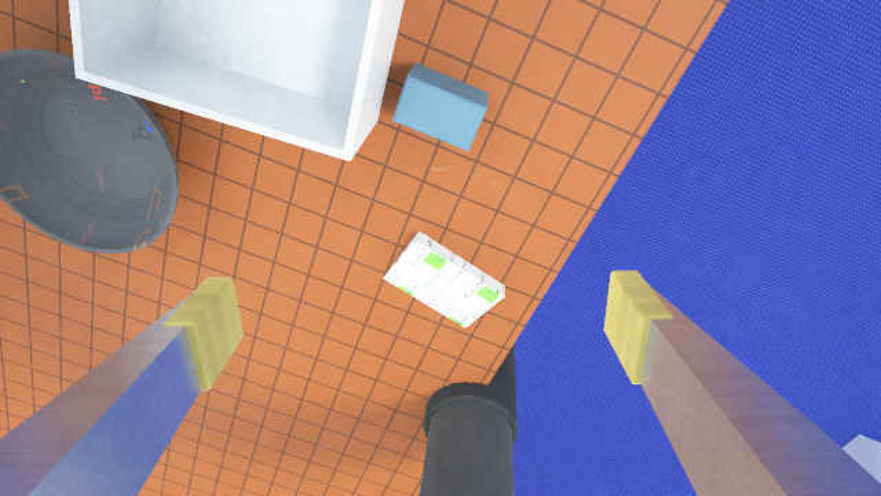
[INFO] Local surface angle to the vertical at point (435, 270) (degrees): 75
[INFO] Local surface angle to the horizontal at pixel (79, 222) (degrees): 55
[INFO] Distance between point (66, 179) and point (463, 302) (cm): 33.0
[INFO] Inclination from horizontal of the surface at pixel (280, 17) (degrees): 0
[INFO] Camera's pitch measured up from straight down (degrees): 31
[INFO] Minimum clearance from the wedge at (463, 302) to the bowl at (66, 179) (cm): 16.5
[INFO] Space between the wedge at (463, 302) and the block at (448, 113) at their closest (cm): 9.0
